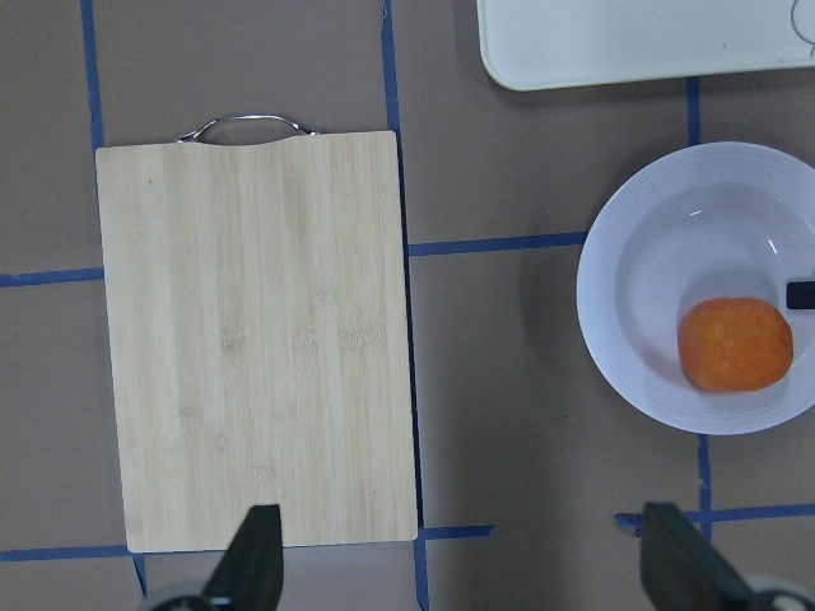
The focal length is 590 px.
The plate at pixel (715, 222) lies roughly 40.2 centimeters from the fingertips.
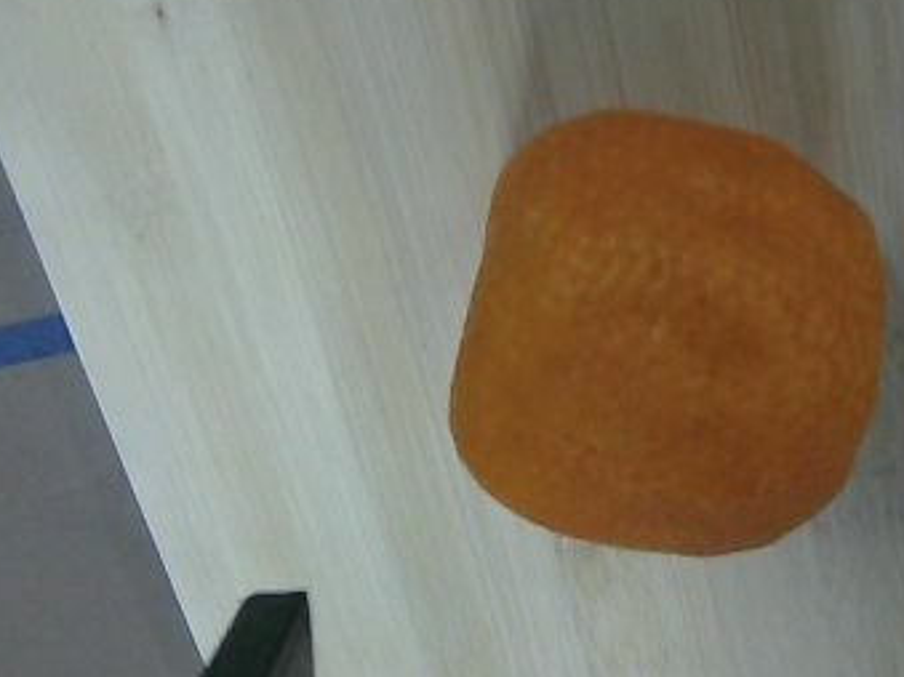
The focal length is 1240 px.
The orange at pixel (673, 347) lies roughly 3.9 centimeters from the fingertips.
